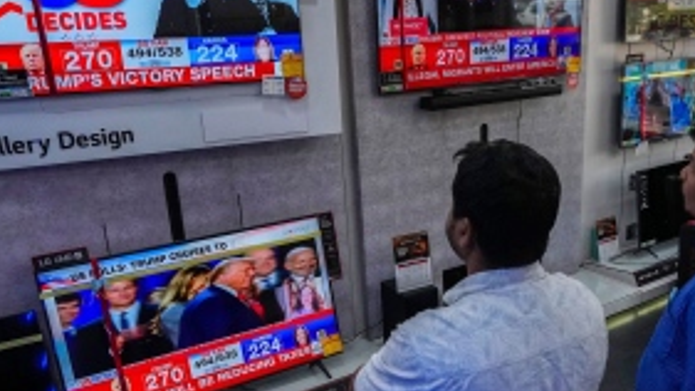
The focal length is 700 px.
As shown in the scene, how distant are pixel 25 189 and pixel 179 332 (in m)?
0.80

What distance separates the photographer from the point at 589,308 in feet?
4.21

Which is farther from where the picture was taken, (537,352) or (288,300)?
(288,300)

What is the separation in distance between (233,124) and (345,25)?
2.55 feet

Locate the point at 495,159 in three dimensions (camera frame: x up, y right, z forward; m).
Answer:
(0.06, 0.25, 1.17)

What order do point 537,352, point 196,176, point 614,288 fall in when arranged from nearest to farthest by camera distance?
point 537,352
point 196,176
point 614,288

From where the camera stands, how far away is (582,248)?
4.66 meters

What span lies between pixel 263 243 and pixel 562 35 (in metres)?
2.16

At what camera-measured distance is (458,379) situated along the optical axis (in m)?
1.15

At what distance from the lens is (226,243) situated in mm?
3152

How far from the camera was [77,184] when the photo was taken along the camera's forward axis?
306cm

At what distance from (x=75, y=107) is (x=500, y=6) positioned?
2159mm

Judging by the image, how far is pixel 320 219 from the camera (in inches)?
133

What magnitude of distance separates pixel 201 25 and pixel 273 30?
304mm

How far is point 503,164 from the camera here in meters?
1.16

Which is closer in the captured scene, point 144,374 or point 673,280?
point 144,374

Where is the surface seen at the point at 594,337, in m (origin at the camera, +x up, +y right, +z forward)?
(-0.27, 0.47, 1.26)

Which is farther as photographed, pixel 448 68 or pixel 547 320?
pixel 448 68

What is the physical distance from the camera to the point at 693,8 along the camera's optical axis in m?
4.70

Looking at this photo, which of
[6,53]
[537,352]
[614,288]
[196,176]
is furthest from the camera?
[614,288]

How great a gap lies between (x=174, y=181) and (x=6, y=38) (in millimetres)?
805

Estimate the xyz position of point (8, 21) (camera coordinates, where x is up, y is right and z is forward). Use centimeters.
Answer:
(59, -115, 274)

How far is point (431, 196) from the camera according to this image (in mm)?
3904
